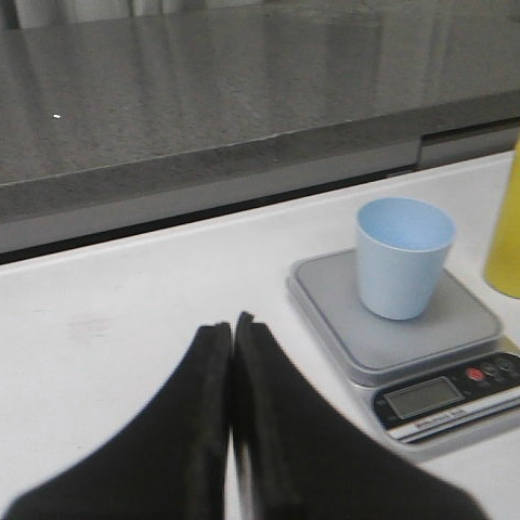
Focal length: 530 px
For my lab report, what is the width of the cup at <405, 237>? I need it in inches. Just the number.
2.6
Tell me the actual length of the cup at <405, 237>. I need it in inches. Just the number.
3.9
